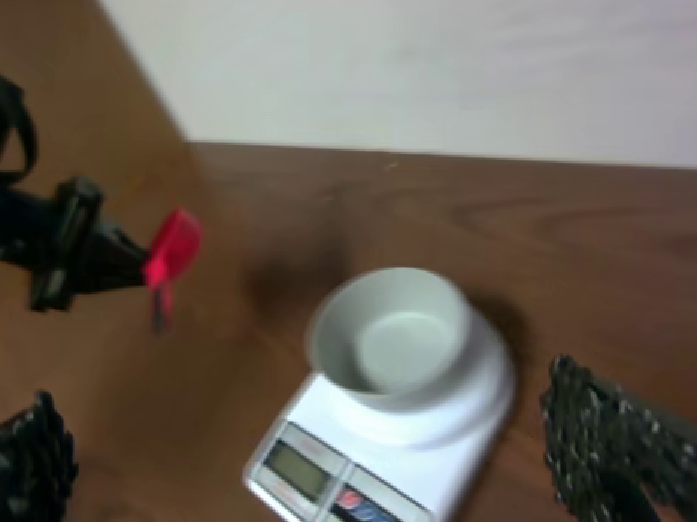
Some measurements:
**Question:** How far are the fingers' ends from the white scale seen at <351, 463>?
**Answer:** 30.2 centimetres

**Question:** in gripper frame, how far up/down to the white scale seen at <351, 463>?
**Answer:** down 22.7 centimetres

